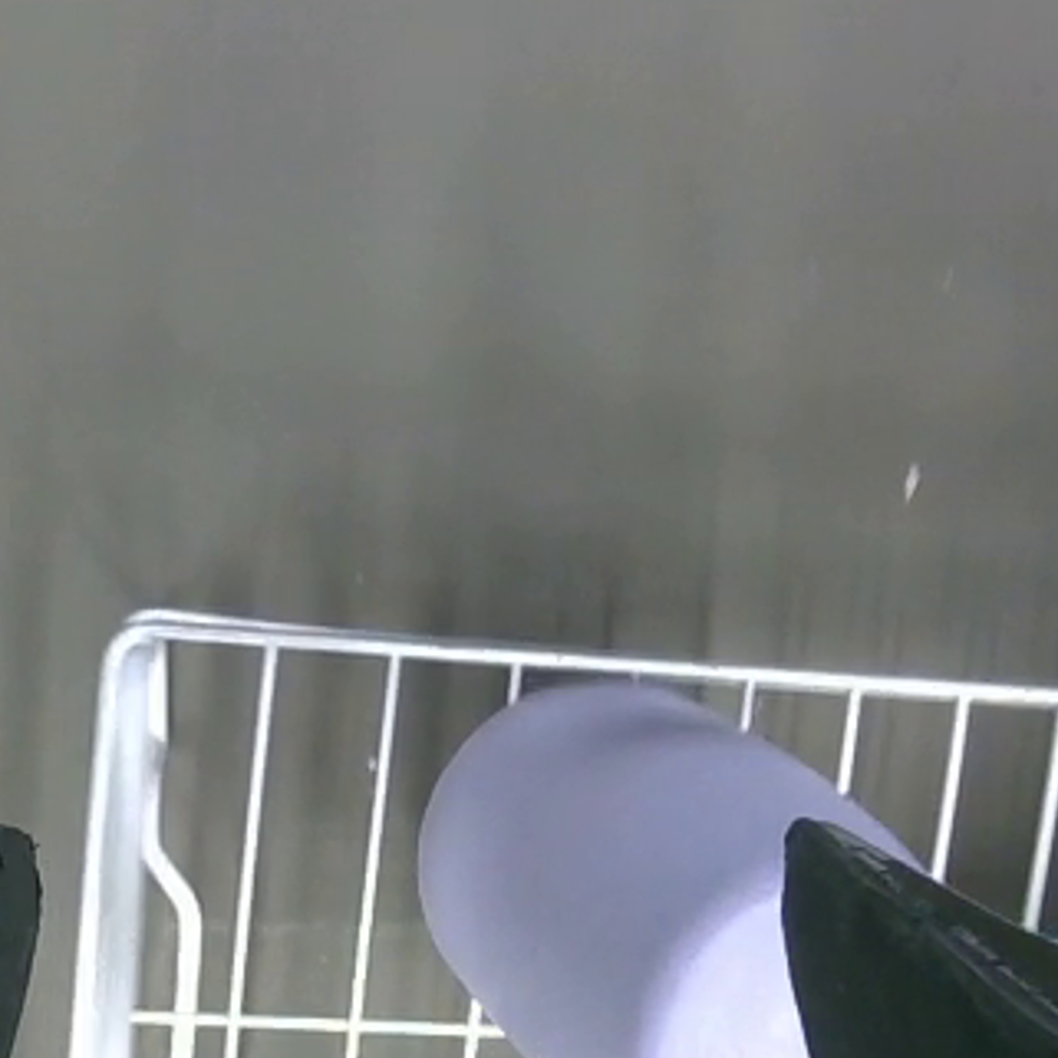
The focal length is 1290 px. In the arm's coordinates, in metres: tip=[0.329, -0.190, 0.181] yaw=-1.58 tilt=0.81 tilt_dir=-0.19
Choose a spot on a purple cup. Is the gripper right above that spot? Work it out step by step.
Purple cup: pixel (601, 828)
Spot straight below the gripper: (280, 721)
Error right in the picture ~ 0.040 m
Error up in the picture ~ -0.007 m
Picture right, in the arm's axes = (cos(yaw), sin(yaw)) = (cos(-1.58), sin(-1.58)) = (-0.009, -1.000)
Picture up, in the arm's axes = (-sin(yaw), cos(yaw)) = (1.000, -0.009)
Move = error right * picture right + error up * picture up = 0.040 * (-0.009, -1.000) + (-0.007) * (1.000, -0.009) = (-0.007, -0.040) m
Goal = tip + move = (0.329, -0.190) + (-0.007, -0.040) = (0.322, -0.230) m
Length of the move = sqrt((-0.007)**2 + (-0.040)**2) = 0.041 m
Lined up (within 0.02 m)? 0.041 >= 0.02, so no
